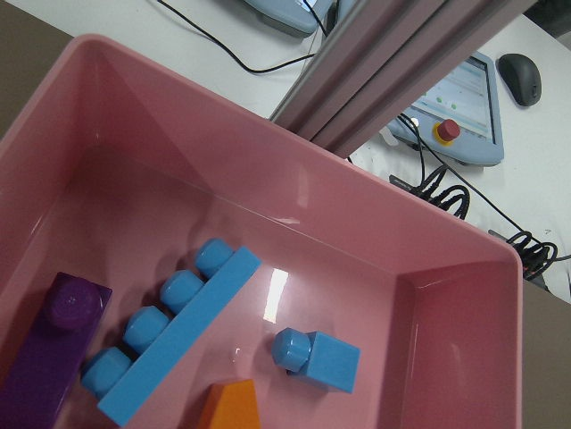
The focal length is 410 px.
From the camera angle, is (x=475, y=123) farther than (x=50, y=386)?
Yes

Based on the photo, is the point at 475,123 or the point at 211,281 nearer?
the point at 211,281

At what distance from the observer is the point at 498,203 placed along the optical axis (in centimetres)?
64.8

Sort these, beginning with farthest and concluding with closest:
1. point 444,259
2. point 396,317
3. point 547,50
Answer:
point 547,50 → point 396,317 → point 444,259

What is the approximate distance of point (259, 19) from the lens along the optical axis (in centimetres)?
56.5

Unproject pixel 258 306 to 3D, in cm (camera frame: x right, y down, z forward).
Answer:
(-2.1, 6.8, 31.5)

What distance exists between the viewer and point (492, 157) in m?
0.623

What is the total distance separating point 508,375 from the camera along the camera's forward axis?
0.271m

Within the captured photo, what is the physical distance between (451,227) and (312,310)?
0.405ft

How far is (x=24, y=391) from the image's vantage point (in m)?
0.211

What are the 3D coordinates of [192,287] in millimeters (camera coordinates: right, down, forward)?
(-61, 46, 271)

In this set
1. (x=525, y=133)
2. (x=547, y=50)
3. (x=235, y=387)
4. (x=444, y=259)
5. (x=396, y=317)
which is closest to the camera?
(x=235, y=387)

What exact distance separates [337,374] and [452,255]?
0.131 meters

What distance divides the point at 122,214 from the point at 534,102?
2.551ft

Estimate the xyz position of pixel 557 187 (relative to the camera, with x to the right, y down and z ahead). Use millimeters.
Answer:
(480, -53, 732)

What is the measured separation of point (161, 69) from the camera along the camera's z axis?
0.231m

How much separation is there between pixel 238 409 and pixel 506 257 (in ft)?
0.717

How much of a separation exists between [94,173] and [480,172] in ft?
1.876

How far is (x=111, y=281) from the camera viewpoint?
27.7 centimetres

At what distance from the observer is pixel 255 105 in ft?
1.690

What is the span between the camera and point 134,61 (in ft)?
0.750

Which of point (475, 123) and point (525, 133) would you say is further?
point (525, 133)

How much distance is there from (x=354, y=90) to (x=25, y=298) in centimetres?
23.8
